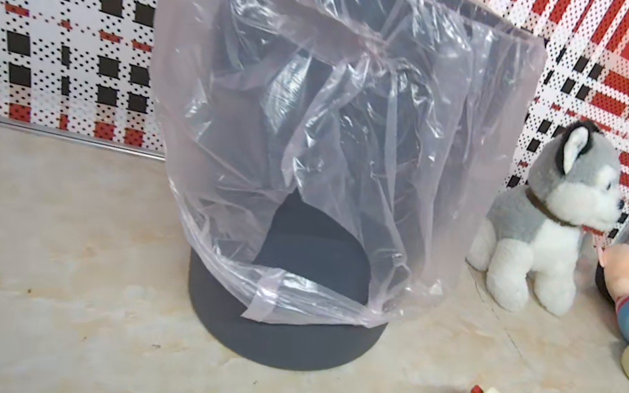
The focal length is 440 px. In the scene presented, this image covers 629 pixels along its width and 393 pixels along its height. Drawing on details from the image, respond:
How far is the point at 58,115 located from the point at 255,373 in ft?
1.355

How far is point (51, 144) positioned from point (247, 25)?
1.293 ft

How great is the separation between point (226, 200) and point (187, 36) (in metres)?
0.083

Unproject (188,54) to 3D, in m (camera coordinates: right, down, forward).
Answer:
(-0.062, -0.070, 0.267)

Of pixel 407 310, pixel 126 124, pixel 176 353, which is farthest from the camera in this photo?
pixel 126 124

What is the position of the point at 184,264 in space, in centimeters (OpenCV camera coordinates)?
(-11.4, 6.1, 45.5)

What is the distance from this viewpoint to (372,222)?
26.1cm

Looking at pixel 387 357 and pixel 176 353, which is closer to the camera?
pixel 176 353

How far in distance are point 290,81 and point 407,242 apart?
4.43 inches

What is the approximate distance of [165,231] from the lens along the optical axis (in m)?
0.487

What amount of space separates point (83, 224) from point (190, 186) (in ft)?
0.746

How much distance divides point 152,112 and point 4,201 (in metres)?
0.203

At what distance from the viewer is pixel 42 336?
0.364 m

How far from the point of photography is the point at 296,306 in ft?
0.991

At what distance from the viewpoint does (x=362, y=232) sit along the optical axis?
0.265m

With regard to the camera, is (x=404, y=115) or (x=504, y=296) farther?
(x=504, y=296)

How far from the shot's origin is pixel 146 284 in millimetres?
424

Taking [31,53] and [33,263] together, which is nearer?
[33,263]

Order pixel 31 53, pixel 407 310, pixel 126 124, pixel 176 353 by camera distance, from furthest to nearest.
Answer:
pixel 126 124
pixel 31 53
pixel 176 353
pixel 407 310

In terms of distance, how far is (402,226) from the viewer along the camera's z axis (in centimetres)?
26.5

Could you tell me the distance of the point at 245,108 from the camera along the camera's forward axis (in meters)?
0.250

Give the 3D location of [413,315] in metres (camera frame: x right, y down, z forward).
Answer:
(0.077, 0.086, 0.329)

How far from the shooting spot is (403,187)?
9.79 inches
